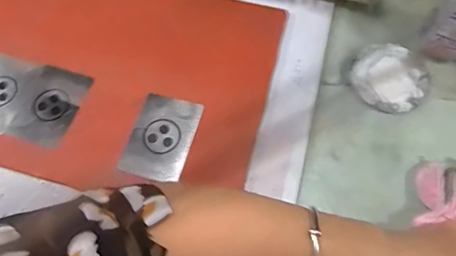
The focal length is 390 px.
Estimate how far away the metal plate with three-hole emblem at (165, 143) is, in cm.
40.0
